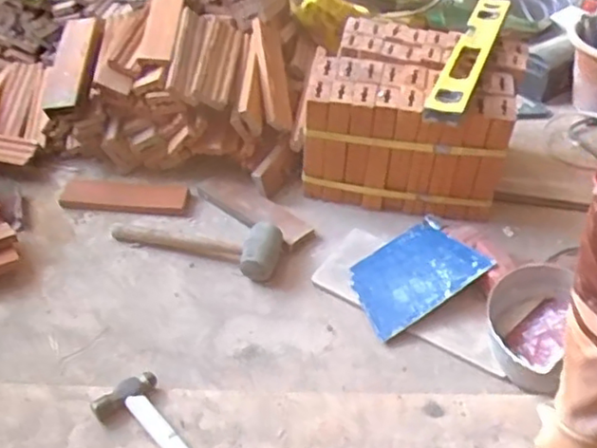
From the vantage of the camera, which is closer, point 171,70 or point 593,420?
point 593,420

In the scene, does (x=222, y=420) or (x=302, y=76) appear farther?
(x=302, y=76)

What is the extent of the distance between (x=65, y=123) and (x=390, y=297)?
0.668 m

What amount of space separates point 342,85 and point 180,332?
0.472 meters

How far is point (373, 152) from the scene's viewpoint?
1109mm

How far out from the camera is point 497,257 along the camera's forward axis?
104.8 centimetres

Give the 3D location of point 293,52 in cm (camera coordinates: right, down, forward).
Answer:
(-1.0, -34.9, 134.4)

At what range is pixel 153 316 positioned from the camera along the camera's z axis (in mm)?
1025

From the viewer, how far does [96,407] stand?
88.9cm

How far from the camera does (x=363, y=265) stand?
3.503ft

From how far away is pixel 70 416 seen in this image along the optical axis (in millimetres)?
888

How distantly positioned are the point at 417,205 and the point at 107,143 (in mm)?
580

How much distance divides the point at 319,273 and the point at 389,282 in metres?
0.123

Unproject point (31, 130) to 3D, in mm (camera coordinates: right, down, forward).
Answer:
(-536, -188, 1340)

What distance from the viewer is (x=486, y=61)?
110.6 centimetres

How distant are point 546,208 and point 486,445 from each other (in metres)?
0.497

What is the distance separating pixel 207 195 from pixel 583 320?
88.2 cm

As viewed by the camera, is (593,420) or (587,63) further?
(587,63)

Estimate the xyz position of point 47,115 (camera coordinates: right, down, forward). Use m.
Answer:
(-0.449, -0.195, 1.194)

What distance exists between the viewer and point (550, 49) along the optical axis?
57.22 inches

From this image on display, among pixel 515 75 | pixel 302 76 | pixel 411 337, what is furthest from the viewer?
pixel 302 76

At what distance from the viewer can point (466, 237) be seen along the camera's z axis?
1.092m

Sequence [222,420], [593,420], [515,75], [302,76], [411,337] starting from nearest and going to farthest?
[593,420] < [222,420] < [411,337] < [515,75] < [302,76]
